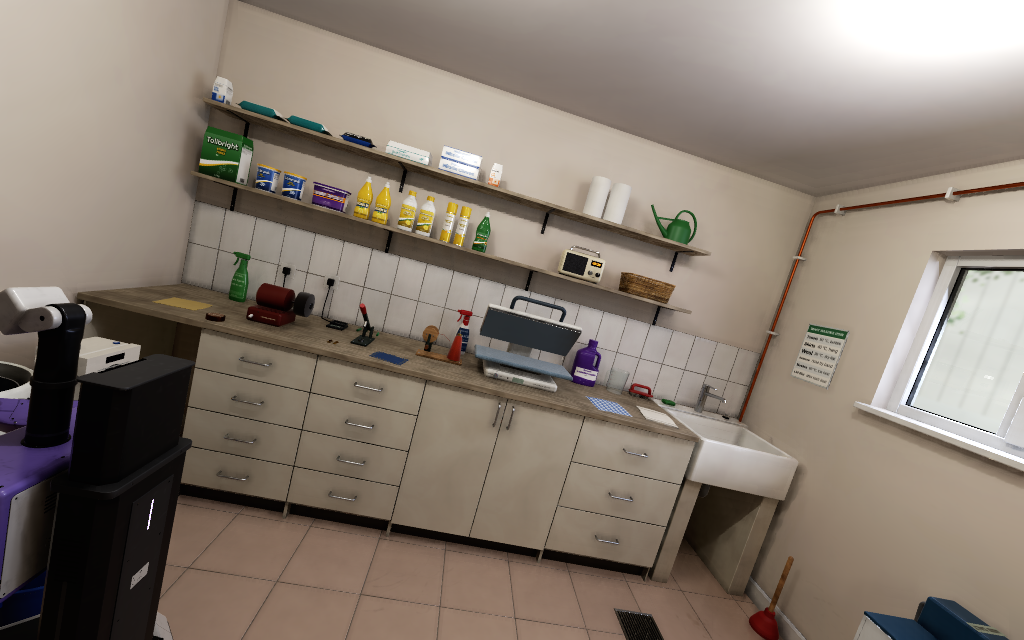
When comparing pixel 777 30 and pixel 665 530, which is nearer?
pixel 777 30

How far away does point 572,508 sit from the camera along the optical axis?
203.7 centimetres

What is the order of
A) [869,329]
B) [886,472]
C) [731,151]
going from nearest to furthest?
[886,472] < [869,329] < [731,151]

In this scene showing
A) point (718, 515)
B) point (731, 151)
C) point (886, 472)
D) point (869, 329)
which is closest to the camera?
point (886, 472)

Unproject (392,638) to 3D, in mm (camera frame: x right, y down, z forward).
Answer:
(-450, 1199, 1478)

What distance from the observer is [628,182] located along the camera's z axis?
2.409 m

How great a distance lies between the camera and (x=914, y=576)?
158.8 cm

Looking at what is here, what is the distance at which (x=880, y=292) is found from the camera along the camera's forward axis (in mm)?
1999

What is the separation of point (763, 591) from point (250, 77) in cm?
400.1

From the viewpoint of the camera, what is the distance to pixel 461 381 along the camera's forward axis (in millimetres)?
1859

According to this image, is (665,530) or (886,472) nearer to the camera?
(886,472)

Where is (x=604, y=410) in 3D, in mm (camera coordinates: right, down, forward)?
(477, 467, 2026)

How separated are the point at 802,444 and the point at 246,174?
3.373 m

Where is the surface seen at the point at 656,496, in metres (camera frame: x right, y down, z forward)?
(0.762, 0.930, 2.069)

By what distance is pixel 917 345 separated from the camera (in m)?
1.856

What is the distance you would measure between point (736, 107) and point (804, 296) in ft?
4.321

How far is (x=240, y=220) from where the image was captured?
87.38 inches

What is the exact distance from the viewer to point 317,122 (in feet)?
7.184

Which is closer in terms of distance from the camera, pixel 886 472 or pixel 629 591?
pixel 886 472

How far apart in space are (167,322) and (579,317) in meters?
2.365

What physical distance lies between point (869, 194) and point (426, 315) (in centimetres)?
261.5

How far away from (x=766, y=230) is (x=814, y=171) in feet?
1.414

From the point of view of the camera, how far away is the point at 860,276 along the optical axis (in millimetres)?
2122
